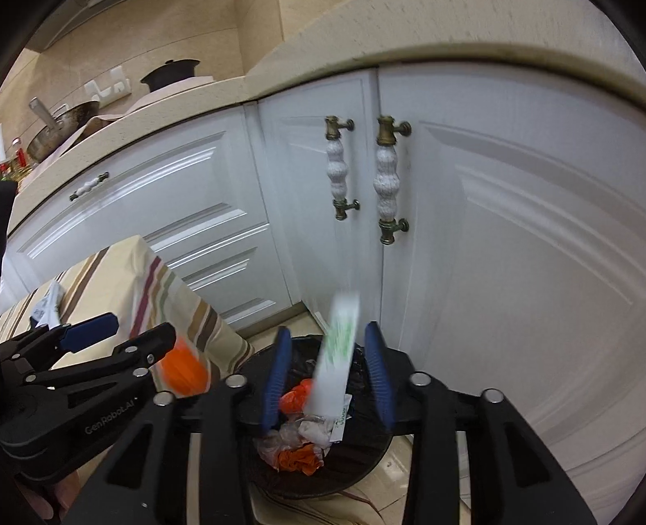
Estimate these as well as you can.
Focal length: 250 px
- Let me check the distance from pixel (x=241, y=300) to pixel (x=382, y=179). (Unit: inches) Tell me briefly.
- Estimated: 24.8 inches.
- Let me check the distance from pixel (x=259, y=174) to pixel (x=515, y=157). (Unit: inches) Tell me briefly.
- Estimated: 21.7 inches.
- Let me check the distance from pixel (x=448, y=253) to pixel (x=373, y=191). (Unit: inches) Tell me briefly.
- Estimated: 4.0 inches.
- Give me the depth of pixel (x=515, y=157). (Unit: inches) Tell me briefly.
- 4.2 inches from the camera.
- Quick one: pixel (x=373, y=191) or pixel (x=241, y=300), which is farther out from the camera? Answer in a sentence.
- It would be pixel (x=241, y=300).
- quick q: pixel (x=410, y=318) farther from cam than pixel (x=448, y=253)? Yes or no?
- yes
